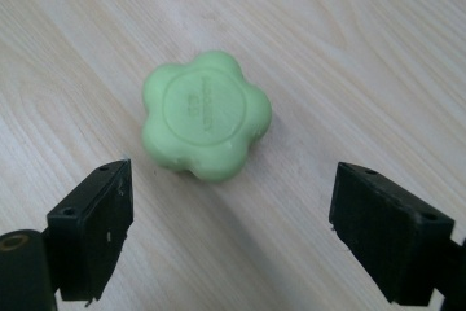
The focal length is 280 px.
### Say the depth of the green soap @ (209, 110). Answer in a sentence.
The camera sees the green soap @ (209, 110) at a depth of 13.1 cm.

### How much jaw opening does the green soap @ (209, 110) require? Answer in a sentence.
To fit around the green soap @ (209, 110), the fingers should spread 5.9 cm.

